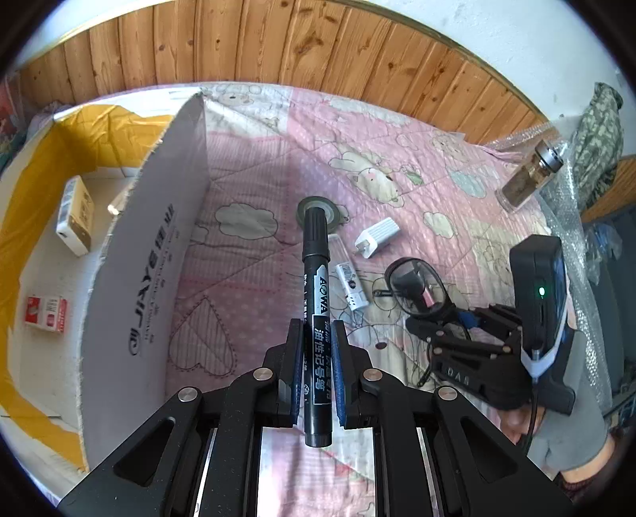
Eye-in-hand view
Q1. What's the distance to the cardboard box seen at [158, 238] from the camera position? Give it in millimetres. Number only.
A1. 139

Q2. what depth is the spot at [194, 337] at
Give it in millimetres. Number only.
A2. 183

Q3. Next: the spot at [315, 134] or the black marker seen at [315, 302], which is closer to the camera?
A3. black marker seen at [315, 302]

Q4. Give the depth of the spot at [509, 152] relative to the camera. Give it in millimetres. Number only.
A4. 489

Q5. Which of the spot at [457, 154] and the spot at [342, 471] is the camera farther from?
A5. spot at [457, 154]

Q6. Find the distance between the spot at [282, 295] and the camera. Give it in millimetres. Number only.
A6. 218

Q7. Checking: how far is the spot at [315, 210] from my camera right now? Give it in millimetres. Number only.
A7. 149

